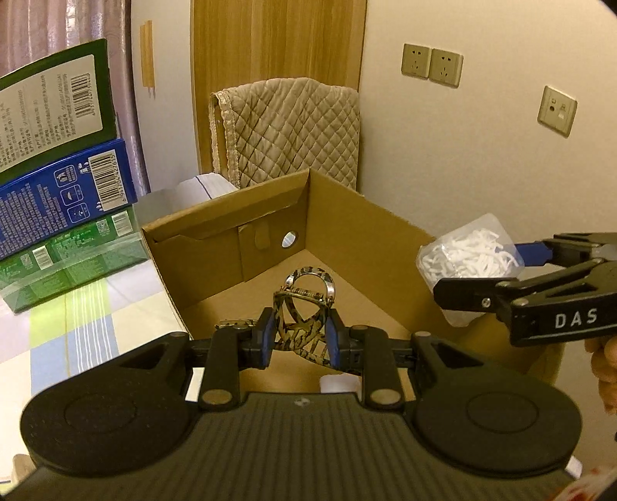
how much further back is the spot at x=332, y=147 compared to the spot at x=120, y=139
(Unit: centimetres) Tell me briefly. The gap is 44.1 cm.
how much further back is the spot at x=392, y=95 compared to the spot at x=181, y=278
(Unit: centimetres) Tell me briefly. The gap is 39.7 cm.
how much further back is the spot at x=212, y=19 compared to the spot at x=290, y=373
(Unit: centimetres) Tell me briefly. The gap is 13.8 cm.
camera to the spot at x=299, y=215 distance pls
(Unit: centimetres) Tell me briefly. 37.5 cm, roughly.
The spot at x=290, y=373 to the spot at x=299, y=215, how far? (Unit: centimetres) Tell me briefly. Somewhere around 19.7 cm.
